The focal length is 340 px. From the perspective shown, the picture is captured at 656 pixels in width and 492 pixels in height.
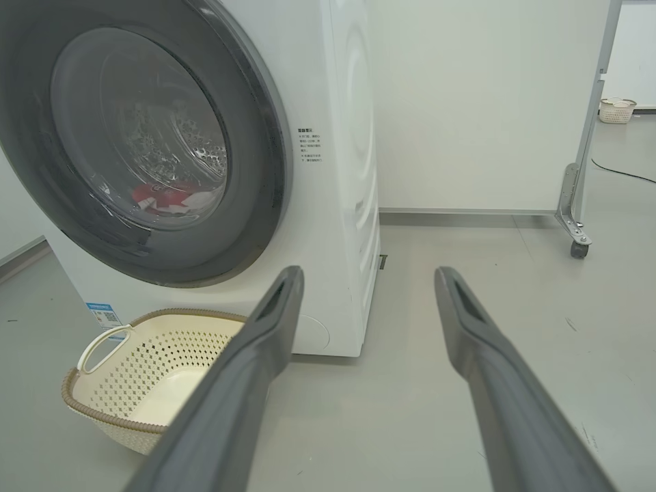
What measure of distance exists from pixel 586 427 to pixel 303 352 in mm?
498

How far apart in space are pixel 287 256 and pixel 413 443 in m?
0.354

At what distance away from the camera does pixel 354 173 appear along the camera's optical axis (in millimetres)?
569

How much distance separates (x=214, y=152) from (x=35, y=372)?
0.679m

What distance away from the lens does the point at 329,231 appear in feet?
1.692

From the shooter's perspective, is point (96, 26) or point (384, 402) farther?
point (384, 402)

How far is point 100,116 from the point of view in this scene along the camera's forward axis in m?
0.524

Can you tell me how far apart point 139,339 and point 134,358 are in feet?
0.112

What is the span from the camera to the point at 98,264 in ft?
2.144

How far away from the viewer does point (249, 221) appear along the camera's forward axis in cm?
48.7

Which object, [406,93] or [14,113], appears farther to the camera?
[406,93]

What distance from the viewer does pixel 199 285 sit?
56.1cm

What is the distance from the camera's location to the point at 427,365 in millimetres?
618

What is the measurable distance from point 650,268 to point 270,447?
999 millimetres

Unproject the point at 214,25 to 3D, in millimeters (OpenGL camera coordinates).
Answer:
(-122, 239, -389)

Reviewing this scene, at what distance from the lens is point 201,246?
20.67 inches

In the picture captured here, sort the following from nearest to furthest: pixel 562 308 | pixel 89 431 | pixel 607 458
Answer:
pixel 607 458
pixel 89 431
pixel 562 308

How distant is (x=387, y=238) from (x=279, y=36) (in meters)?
0.781

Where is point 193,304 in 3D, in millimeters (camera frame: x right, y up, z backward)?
(-255, -112, -655)

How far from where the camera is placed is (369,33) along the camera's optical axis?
856 mm

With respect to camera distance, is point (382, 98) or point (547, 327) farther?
point (382, 98)

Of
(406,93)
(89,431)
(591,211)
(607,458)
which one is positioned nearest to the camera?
(607,458)

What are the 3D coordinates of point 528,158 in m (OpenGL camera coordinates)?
(0.556, 0.244, -0.907)
